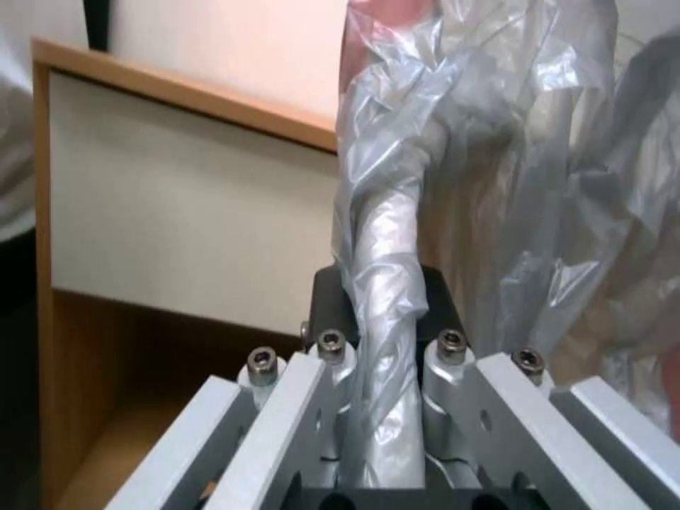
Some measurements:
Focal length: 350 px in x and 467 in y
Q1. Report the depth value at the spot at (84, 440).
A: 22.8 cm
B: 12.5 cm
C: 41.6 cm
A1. C

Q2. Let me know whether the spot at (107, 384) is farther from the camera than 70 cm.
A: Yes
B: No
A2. B

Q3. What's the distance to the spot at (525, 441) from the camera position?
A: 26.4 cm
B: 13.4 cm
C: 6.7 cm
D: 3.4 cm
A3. C

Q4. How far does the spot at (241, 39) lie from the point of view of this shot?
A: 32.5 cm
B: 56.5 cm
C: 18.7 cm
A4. B

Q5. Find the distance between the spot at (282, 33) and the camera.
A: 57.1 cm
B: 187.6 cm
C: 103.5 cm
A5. A

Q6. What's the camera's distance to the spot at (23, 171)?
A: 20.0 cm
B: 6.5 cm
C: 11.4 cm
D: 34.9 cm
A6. D

